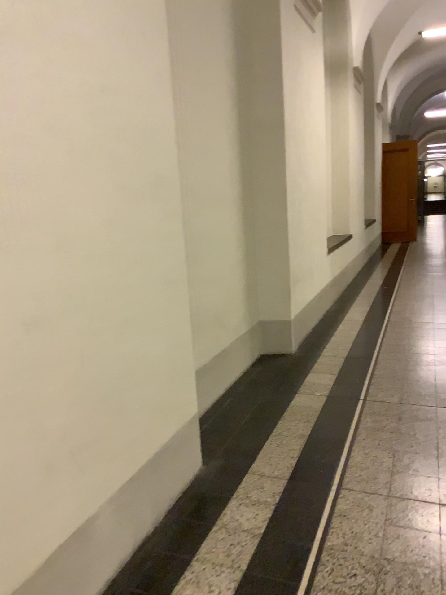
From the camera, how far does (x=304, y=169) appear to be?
14.4 feet

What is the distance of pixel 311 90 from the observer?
15.1ft

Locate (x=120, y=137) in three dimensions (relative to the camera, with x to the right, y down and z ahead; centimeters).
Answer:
(-37, -55, 178)

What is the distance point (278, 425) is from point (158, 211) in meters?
1.49

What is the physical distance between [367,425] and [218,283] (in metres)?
1.28

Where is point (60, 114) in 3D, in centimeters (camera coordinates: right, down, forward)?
(-49, -53, 148)

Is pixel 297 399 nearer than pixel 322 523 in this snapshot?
No

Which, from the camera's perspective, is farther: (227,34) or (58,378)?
(227,34)

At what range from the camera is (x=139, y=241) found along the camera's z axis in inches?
75.0

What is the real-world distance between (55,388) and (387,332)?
357 cm

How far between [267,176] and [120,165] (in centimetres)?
233

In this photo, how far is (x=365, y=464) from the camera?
2357mm

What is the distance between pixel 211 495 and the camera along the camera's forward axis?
220cm

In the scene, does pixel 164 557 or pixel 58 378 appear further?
pixel 164 557

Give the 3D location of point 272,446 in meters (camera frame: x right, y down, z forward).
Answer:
(0.26, 0.82, 2.60)

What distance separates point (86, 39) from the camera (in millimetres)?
1584

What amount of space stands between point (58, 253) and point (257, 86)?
2.82 m

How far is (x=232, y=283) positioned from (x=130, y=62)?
196 centimetres

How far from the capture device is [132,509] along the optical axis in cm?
188

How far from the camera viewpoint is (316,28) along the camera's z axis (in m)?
4.71

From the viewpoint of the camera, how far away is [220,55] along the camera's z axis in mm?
3283

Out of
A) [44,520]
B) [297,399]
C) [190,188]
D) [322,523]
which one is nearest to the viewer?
[44,520]

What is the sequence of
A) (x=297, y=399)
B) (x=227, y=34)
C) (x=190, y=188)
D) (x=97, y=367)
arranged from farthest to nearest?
(x=227, y=34), (x=297, y=399), (x=190, y=188), (x=97, y=367)
